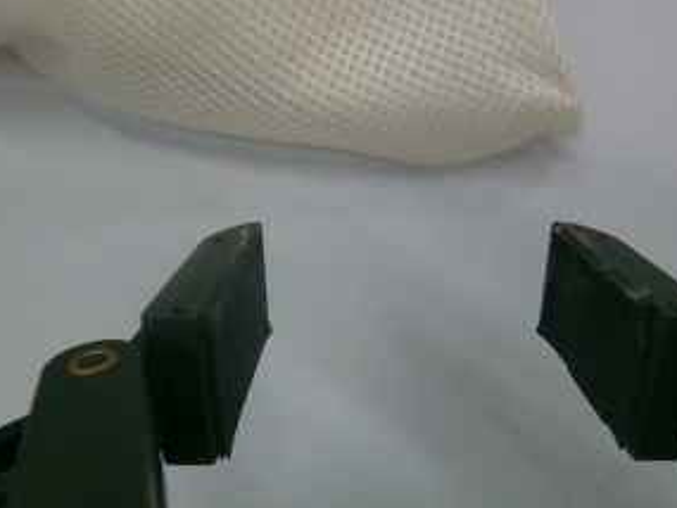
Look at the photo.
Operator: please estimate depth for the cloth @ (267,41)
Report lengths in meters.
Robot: about 0.182 meters
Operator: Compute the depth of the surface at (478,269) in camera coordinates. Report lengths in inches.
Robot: about 6.3 inches
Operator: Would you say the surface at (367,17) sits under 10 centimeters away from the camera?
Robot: no
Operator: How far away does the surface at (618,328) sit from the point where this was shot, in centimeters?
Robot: about 7.6 centimeters
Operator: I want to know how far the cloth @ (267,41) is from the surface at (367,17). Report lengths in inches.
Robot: about 1.4 inches
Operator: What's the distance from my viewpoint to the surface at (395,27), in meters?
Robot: about 0.172 meters
